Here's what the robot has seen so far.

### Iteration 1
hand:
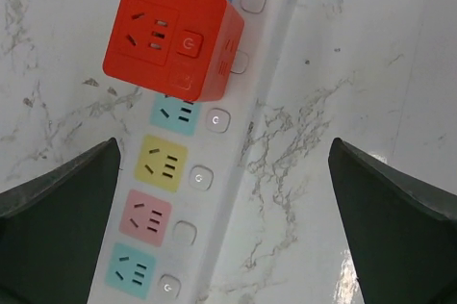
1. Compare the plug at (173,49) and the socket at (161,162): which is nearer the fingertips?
the plug

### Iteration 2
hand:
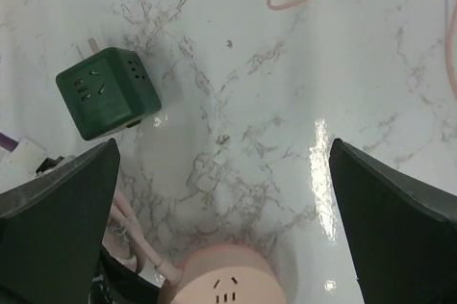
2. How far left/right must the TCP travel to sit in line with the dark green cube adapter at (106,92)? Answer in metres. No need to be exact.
left by 0.09 m
